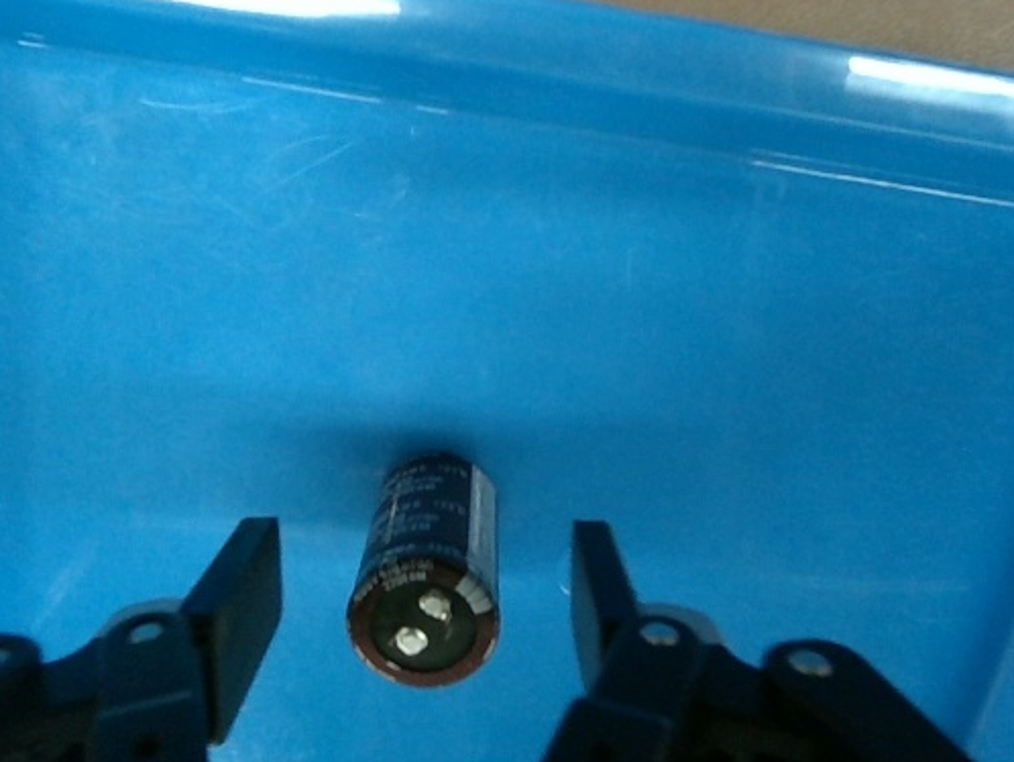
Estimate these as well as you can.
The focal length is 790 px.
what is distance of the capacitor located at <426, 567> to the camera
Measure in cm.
The capacitor located at <426, 567> has a depth from the camera of 14.9 cm.
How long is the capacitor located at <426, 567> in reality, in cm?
The physical length of the capacitor located at <426, 567> comes to roughly 5.2 cm.
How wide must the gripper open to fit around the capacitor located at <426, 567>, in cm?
From the image, the width of the capacitor located at <426, 567> is estimated at 2.7 cm.
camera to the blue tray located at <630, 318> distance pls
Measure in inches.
In camera coordinates, the blue tray located at <630, 318> has a depth of 7.3 in.
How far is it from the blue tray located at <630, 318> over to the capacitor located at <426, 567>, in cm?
Measured point to point, the blue tray located at <630, 318> and the capacitor located at <426, 567> are 7.3 cm apart.
